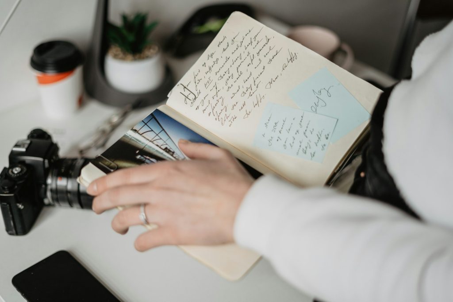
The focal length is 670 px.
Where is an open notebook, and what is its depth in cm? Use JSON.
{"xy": [253, 118], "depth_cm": 70.9}
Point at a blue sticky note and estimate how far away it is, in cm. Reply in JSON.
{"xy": [329, 101], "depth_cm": 70.9}
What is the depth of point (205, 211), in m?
0.64
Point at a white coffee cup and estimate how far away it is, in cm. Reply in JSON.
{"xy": [59, 77], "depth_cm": 88.5}
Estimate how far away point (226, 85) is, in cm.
72.2
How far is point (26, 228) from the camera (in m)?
0.78
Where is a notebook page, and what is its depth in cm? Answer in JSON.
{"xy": [255, 86], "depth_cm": 71.8}
